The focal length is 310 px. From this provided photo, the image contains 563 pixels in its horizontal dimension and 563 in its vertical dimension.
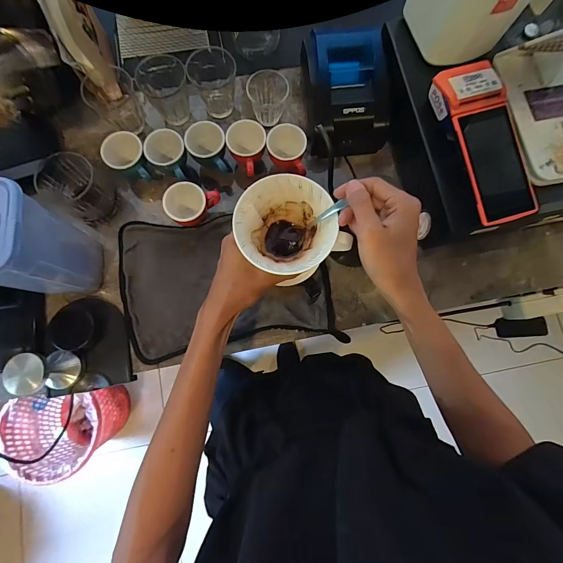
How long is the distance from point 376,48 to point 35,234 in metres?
0.54

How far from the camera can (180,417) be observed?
12.75 inches

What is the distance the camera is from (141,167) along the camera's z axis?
0.50m

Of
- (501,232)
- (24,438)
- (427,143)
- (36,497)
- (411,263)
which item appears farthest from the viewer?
(36,497)

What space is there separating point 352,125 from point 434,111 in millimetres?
119

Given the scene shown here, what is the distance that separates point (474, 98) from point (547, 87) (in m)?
0.13

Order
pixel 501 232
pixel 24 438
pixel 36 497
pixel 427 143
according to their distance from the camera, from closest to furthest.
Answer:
pixel 427 143 → pixel 501 232 → pixel 24 438 → pixel 36 497

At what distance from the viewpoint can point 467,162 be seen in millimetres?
413

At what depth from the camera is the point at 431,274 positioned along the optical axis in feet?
1.71

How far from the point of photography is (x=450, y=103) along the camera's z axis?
0.41 meters

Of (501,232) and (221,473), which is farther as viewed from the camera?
(501,232)

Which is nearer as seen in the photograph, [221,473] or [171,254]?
[221,473]

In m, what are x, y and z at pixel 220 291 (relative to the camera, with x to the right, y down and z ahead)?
(-0.070, 0.012, 0.360)

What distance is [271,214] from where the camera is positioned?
38.3 centimetres

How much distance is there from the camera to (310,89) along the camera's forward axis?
505mm

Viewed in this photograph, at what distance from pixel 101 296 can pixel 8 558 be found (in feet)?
5.13

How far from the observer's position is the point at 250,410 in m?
0.47

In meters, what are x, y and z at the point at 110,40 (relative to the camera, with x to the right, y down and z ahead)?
(-0.306, -0.432, 0.559)

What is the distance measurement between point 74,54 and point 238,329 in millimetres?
528

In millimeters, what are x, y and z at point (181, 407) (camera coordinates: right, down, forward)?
(-104, 131, 326)

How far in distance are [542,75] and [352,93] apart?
0.871ft

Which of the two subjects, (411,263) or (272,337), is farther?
(272,337)

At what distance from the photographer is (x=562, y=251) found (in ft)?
1.73
